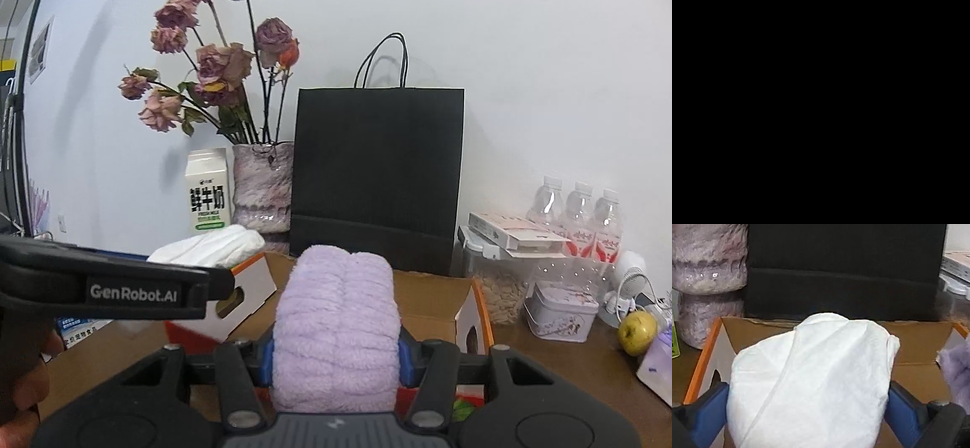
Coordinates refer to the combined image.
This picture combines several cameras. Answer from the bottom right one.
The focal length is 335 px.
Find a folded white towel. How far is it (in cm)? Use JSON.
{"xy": [810, 398], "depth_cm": 12.5}
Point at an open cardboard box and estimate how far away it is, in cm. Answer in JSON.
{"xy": [917, 353], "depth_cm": 45.4}
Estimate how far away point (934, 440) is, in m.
0.08
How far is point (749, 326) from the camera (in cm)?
42.3
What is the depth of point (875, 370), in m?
0.15
